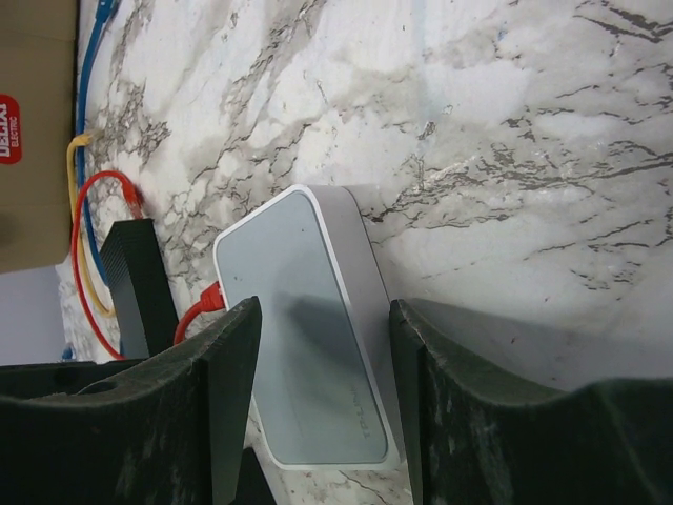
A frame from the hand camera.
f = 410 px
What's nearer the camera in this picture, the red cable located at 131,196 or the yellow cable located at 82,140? the red cable
